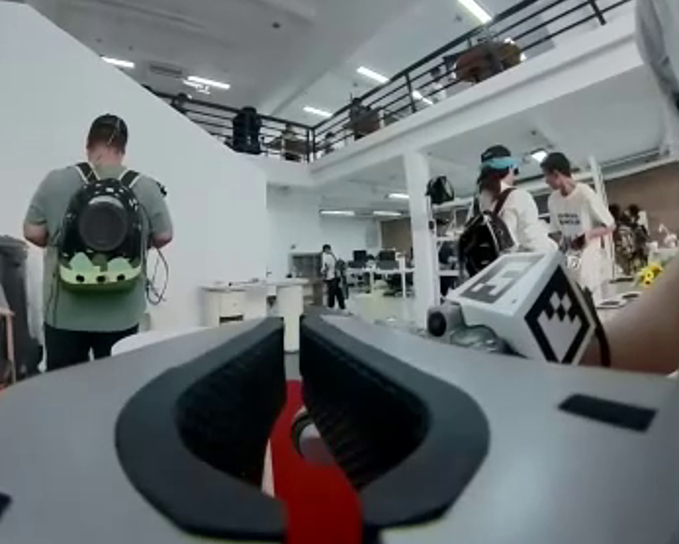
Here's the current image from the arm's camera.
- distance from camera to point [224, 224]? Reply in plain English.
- Roughly 2.86 metres.
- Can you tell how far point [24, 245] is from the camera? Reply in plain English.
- The depth is 1.54 metres.
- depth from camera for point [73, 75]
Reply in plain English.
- It's 1.70 metres away.
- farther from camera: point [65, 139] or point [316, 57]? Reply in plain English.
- Point [316, 57], by depth.
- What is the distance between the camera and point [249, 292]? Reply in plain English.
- 2.81 metres, roughly.
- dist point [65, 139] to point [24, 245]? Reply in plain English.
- I get 1.05 metres.
